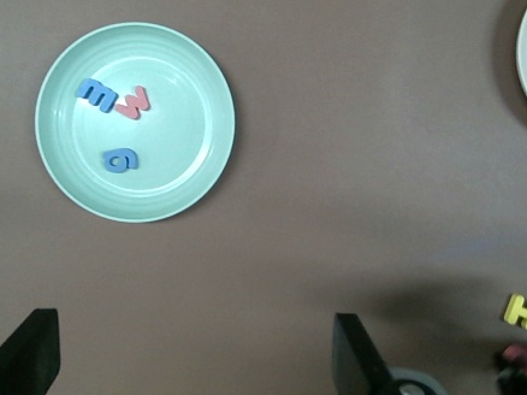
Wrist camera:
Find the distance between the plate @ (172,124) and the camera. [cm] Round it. 49
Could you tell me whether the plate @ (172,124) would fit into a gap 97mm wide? no
